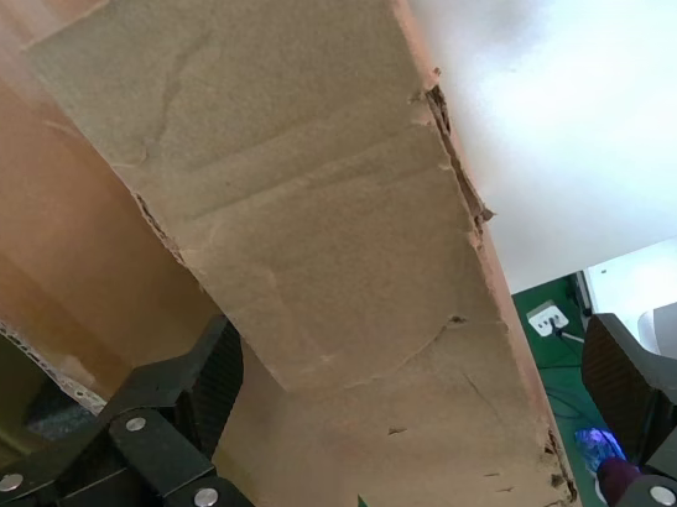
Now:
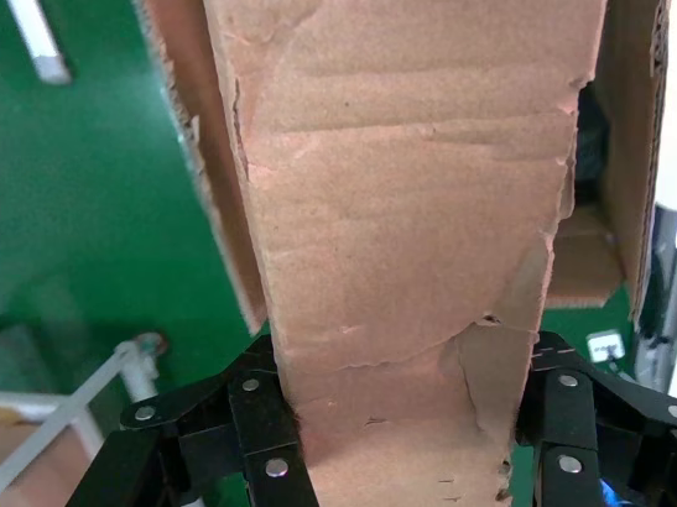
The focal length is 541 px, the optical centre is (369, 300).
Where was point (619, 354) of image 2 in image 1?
[563, 323]
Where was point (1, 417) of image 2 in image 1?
out of view
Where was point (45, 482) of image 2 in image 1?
out of view
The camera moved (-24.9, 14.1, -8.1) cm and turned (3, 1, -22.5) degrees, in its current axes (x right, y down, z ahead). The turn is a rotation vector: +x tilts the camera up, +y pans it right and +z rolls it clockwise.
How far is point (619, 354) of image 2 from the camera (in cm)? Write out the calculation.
In image 1: (563, 323)
Lens distortion: small
With the camera's turn undone = (563, 323) rotated by (-3, -1, 22.5) degrees = (525, 421)
Shift in x = 525 − 619 = -94 px
Pixels from centre = 525 − 369 = 156 px
Depth = (focal length × move right − pixels from centre × move ahead) / shift = (541 × (-24.9) − 156 × (-8.1)) / (-94) = (-13470.9 − (-1263.6)) / (-94) = -12207.3 / (-94) = 129.9 cm
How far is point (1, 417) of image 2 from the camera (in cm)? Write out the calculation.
In image 1: out of view, so can't triangulate
Estimated depth ≈ 124.5 cm
